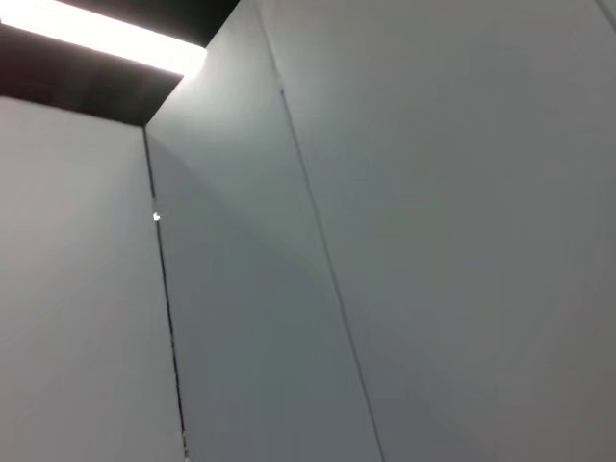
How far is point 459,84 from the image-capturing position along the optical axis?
23.37 inches

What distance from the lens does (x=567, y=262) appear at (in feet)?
1.642

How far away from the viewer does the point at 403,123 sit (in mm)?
656

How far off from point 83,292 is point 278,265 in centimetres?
35.3

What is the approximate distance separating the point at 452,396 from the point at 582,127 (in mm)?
282

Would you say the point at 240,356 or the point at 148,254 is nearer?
the point at 240,356

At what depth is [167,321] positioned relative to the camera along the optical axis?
39.76 inches

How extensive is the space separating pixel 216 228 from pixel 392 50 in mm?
420

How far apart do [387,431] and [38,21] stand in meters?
0.966

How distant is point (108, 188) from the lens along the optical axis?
1.069 metres

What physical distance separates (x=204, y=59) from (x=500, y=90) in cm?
61.6

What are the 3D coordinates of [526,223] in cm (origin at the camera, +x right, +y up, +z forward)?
(19.2, 0.8, 52.9)

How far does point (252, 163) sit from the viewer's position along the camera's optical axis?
2.896ft

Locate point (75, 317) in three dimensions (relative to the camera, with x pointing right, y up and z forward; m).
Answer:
(-0.374, -0.133, 0.921)

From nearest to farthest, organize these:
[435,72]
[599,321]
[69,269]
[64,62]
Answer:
[599,321], [435,72], [69,269], [64,62]

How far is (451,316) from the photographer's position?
1.951 feet

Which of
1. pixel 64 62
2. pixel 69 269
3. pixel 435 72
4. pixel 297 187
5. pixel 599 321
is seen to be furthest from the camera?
pixel 64 62

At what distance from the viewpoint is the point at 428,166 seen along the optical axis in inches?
24.68

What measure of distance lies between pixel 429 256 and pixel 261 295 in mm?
298

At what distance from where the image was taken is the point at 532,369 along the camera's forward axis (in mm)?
528

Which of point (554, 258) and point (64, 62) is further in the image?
point (64, 62)

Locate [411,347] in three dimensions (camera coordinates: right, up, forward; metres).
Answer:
(0.104, -0.124, 0.629)

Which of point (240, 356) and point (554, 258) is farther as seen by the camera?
point (240, 356)
